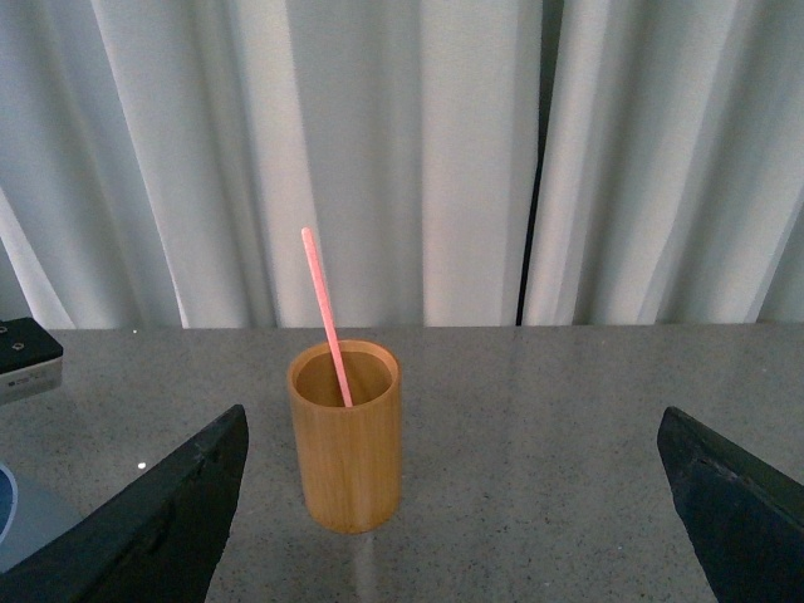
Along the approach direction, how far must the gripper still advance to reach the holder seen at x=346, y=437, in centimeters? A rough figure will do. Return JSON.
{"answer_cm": 17}
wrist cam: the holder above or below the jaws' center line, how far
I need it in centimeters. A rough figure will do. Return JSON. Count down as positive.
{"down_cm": 17}
